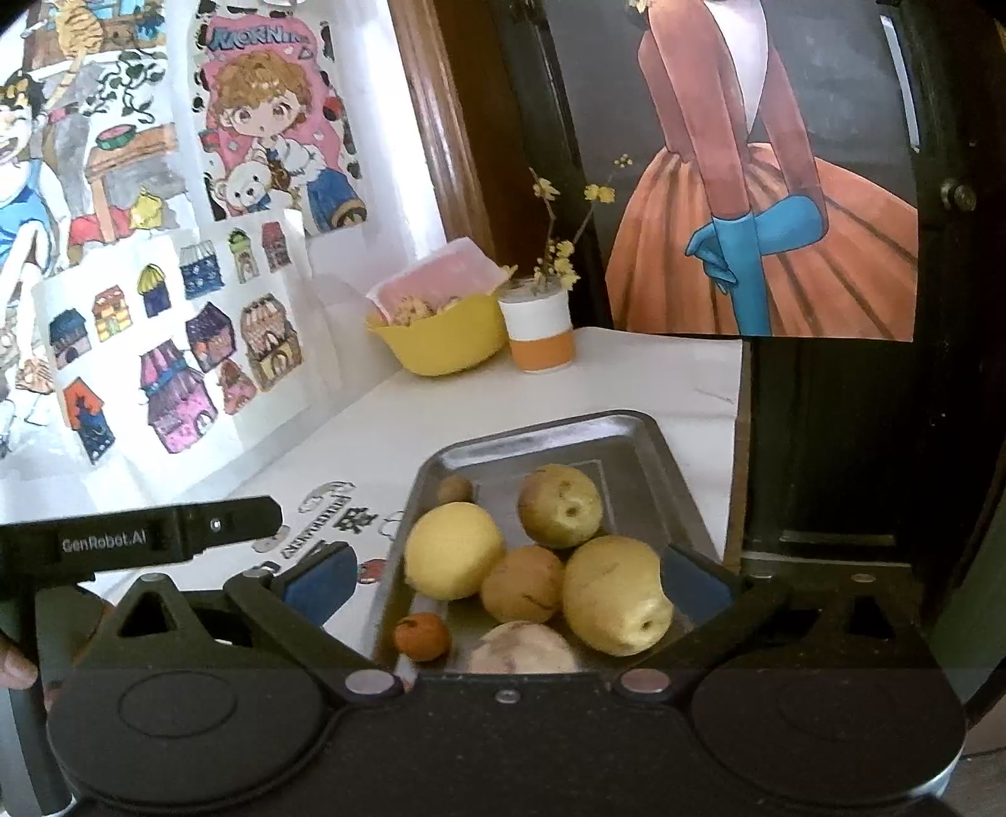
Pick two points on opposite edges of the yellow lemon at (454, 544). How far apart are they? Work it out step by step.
Actual size ≈ 6.3 cm
Opposite edges: (420, 595), (481, 507)
Size in pixels = √((481 − 420)² + (595 − 507)²) = 107 px
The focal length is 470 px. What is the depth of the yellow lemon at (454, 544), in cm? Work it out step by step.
Distance = focal length × actual size / size in pixels = 470 × 6.3 / 107 = 27.7 cm
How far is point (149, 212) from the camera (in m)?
0.337
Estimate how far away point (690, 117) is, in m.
0.598
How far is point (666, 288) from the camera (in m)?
0.783
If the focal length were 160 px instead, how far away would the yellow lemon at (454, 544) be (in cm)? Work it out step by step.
Distance = focal length × actual size / size in pixels = 160 × 6.3 / 107 = 9.4 cm
